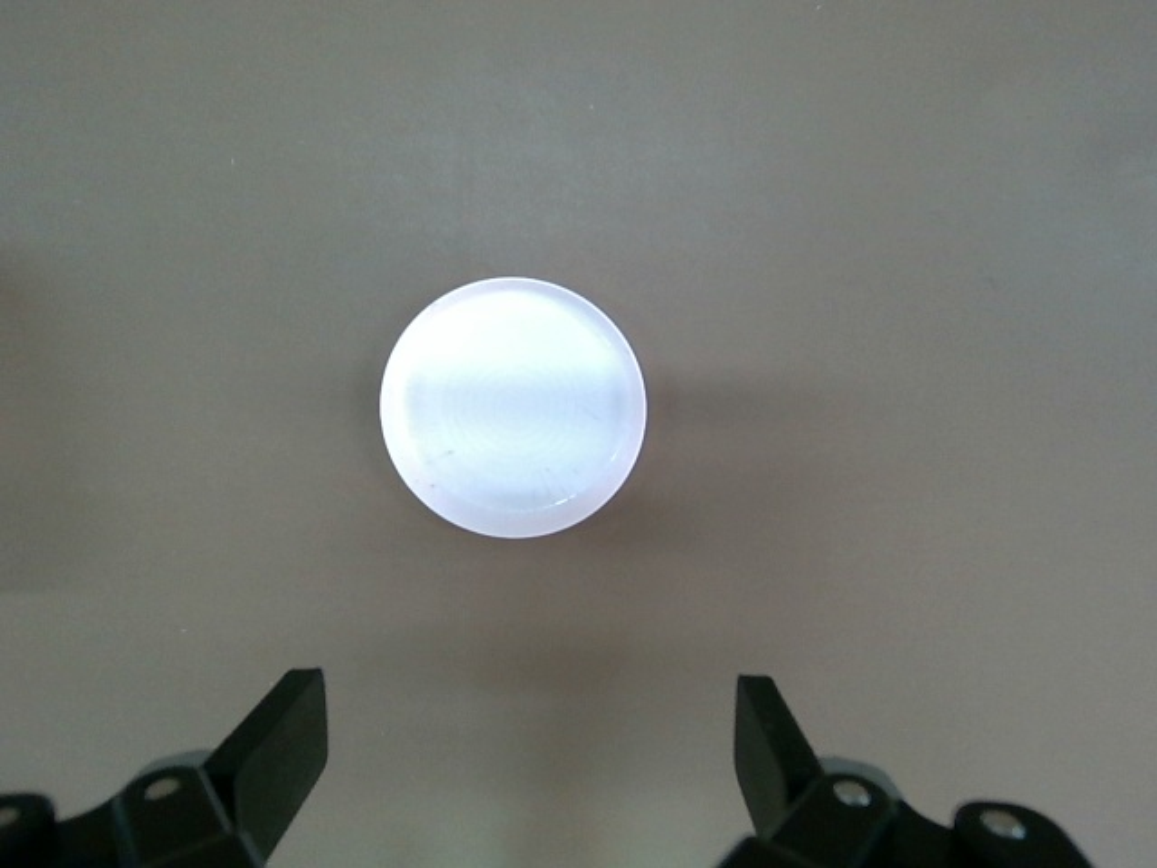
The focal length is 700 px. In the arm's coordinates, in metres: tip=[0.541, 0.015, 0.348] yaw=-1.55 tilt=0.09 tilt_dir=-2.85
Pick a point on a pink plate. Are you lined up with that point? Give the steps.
Pink plate: at (514, 407)
Spot straight below the gripper: (550, 420)
Gap right in the image ≈ -0.026 m
Gap up in the image ≈ 0.011 m
Image right, in the arm's axes = (cos(yaw), sin(yaw)) = (cos(-1.55), sin(-1.55)) = (0.021, -1.000)
Image up, in the arm's axes = (-sin(yaw), cos(yaw)) = (1.000, 0.021)
Move = gap right × image right + gap up × image up = -0.026 × (0.021, -1.000) + 0.011 × (1.000, 0.021) = (0.010, 0.026) m
Goal = tip + move = (0.541, 0.015) + (0.010, 0.026) = (0.551, 0.041) m
Length of the move = √(0.010² + 0.026²) = 0.028 m
Lined up (within 0.02 m)? 0.028 ≥ 0.02, so no
